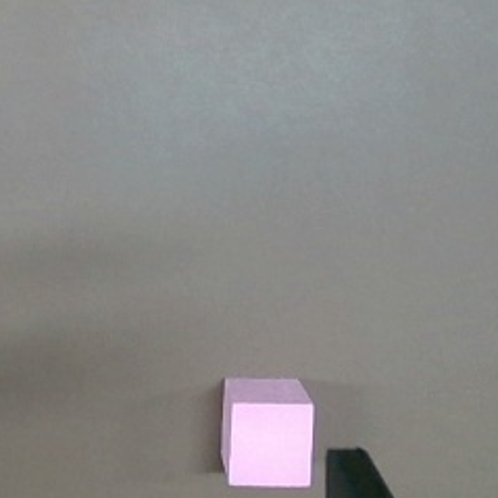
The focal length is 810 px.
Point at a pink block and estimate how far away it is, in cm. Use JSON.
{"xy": [267, 413], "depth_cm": 58.1}
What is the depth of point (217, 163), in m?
0.632
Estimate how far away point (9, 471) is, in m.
0.643
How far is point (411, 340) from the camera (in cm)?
63.8
